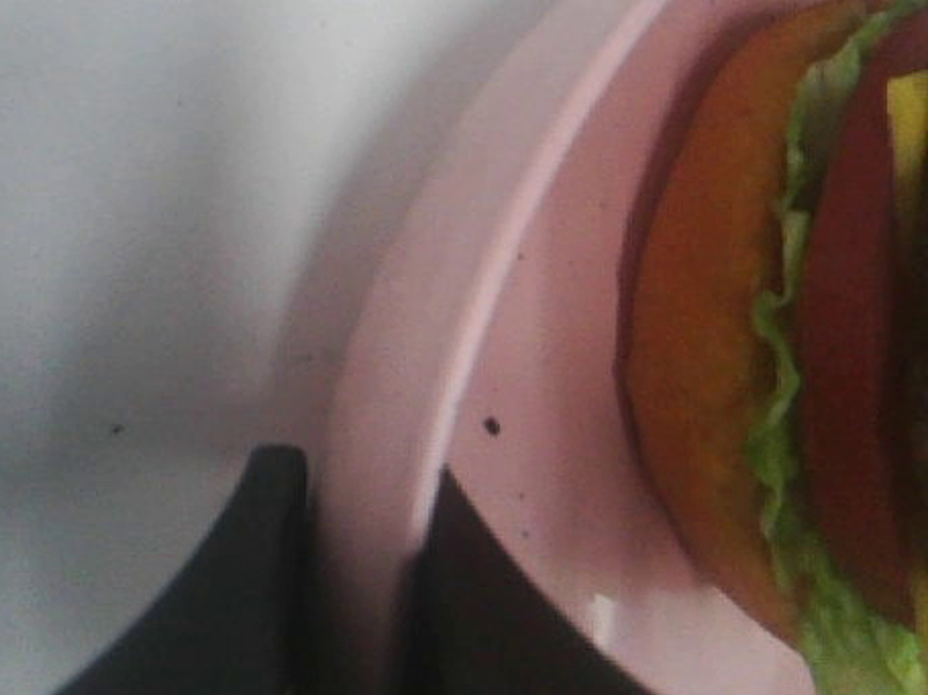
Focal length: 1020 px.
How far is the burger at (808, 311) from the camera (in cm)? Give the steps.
Real size: about 8.9 cm
Endpoints: (808, 7), (808, 667)
Size in the image = 667 - 7 = 660 px
Depth = focal length * real size / size in the image = 1020 * 8.9 / 660 = 13.8 cm
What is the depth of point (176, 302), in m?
0.111
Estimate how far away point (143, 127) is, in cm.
10.8
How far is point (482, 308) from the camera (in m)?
0.088
